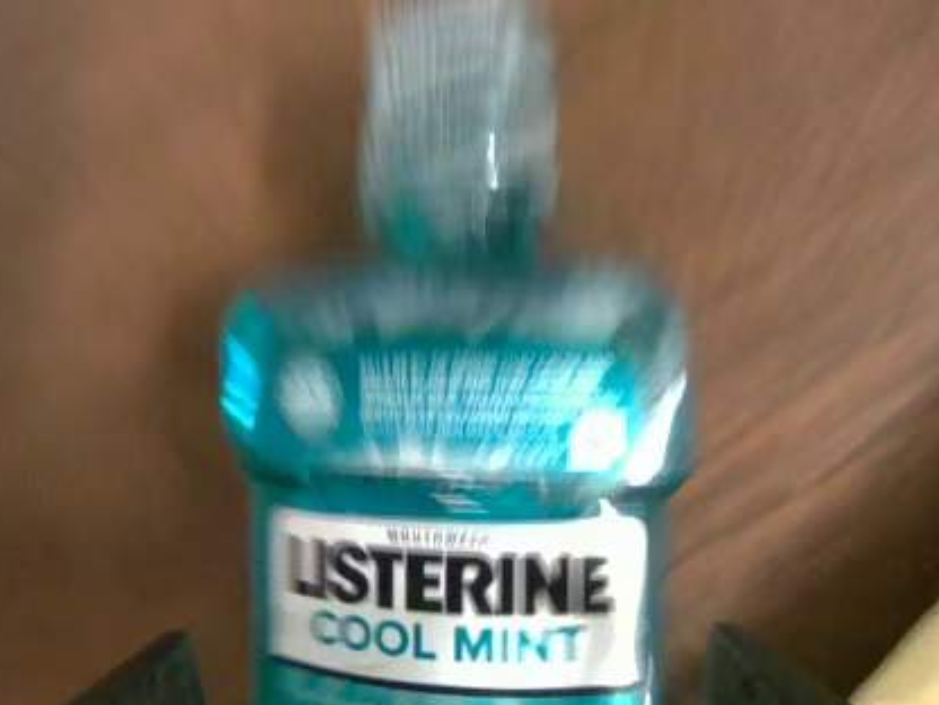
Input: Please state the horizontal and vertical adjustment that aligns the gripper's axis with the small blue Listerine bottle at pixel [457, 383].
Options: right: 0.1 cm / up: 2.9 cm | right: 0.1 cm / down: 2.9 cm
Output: right: 0.1 cm / up: 2.9 cm
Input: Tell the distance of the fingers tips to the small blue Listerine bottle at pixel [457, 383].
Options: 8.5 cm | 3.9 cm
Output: 3.9 cm
